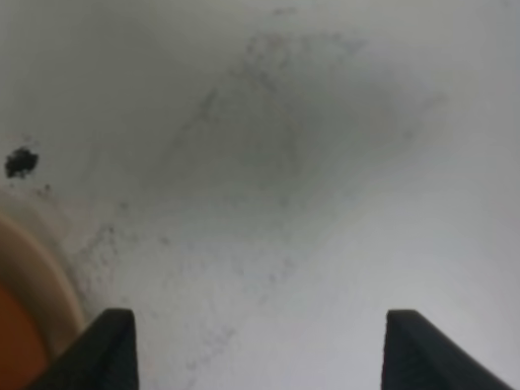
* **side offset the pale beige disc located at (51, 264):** 3 in left.
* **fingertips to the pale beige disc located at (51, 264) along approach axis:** 3 in.
